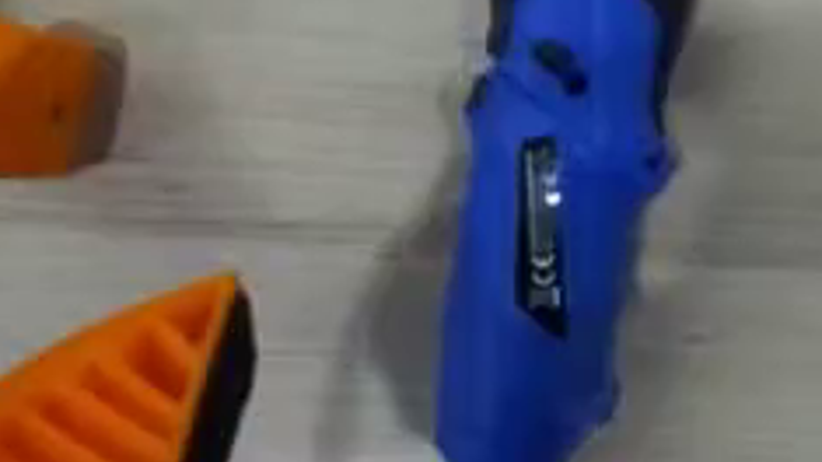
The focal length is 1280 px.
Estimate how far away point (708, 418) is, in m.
0.367
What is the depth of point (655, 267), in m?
0.365
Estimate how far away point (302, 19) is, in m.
0.364
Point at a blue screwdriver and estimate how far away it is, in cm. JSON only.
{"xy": [568, 159], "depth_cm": 32.3}
